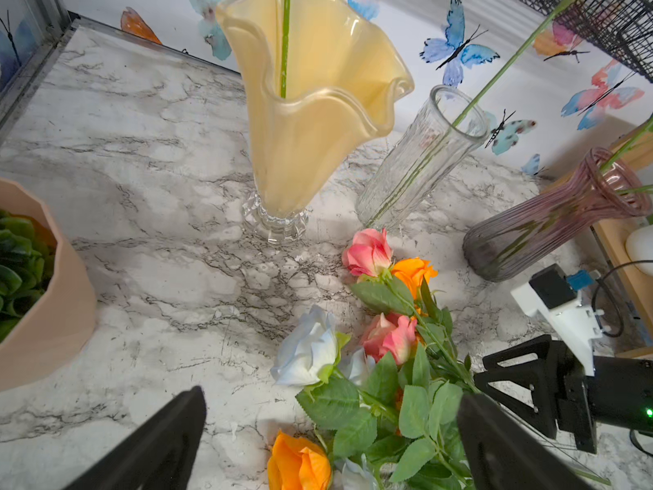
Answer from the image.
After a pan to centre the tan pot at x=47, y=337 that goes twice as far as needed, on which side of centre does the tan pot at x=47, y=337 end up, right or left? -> right
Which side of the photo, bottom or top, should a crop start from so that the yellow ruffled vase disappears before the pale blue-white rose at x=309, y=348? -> top
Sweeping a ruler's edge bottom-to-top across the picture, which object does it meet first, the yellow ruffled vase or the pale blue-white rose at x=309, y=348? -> the pale blue-white rose
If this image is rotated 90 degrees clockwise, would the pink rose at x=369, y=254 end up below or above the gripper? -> below
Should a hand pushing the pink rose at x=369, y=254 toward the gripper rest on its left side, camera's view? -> no
